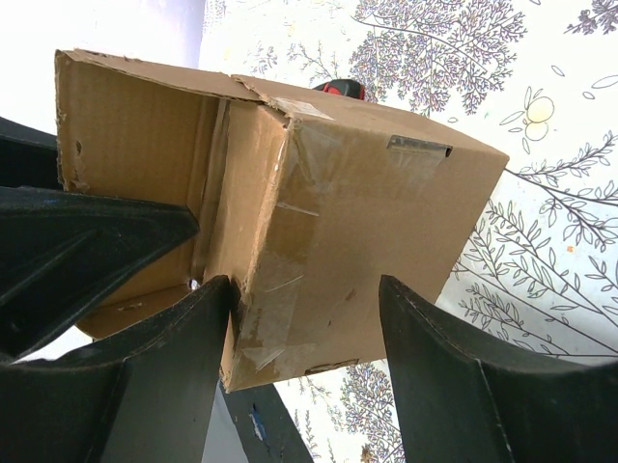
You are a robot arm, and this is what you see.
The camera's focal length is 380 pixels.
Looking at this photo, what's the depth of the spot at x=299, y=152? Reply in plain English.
Depth: 10.1 centimetres.
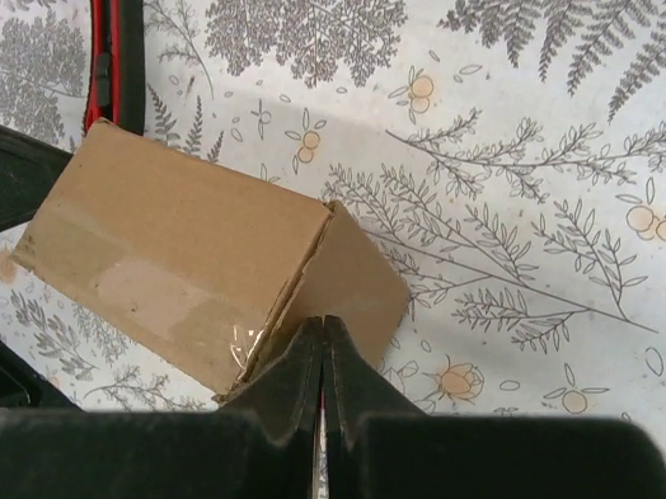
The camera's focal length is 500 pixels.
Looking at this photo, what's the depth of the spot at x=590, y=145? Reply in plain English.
Depth: 19.6 centimetres.
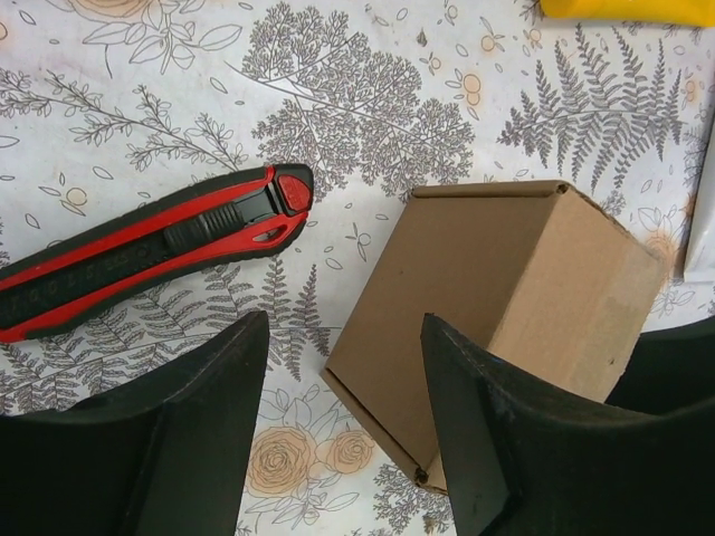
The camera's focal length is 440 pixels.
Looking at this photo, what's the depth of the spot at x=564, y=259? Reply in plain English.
Depth: 14.6 centimetres.
